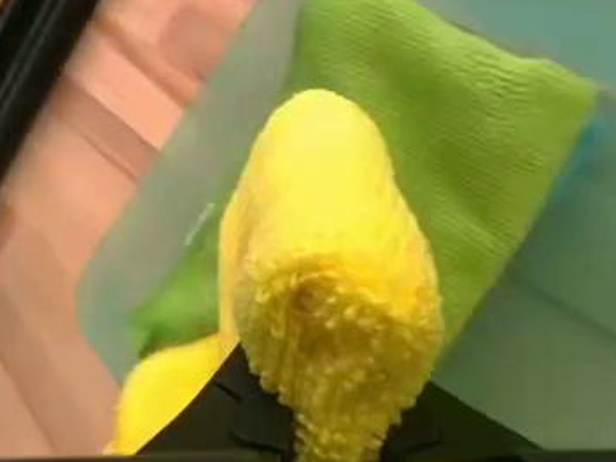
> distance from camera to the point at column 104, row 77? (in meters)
around 0.334 m
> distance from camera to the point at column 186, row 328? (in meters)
around 0.201 m
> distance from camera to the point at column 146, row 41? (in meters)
around 0.321 m
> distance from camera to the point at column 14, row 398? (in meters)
around 0.324 m
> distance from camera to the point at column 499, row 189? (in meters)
around 0.161 m
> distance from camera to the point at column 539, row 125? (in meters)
around 0.156 m
